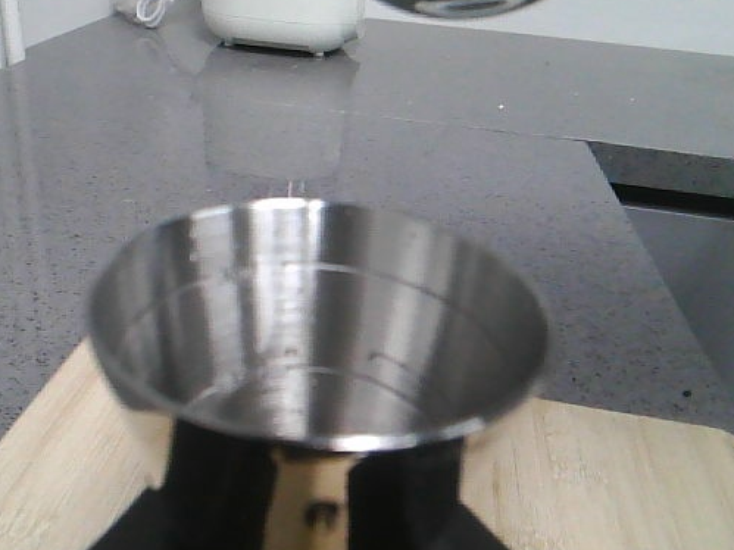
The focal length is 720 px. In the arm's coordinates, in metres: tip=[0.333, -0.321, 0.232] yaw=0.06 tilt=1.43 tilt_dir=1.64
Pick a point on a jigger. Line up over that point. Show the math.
Jigger: pixel (321, 344)
Going straight down, the gripper lands at: (295, 484)
Gap right in the picture ≈ 0.003 m
Gap up in the picture ≈ -0.005 m, after correcting for the viewing angle (in raw pixels, the point is above the landing spot)
Picture right, in the arm's axes = (cos(yaw), sin(yaw)) = (cos(0.06), sin(0.06)) = (0.998, 0.060)
Picture up, in the arm's axes = (-sin(yaw), cos(yaw)) = (-0.060, 0.998)
Move = gap right × picture right + gap up × picture up = 0.003 × (0.998, 0.060) + (-0.005) × (-0.060, 0.998) = (0.003, -0.005) m
New position = tip + move = (0.333, -0.321) + (0.003, -0.005) = (0.336, -0.326) m
Distance to move = √(0.003² + (-0.005)²) = 0.006 m
Lined up before moving (within 0.02 m)? 0.006 < 0.02, so yes
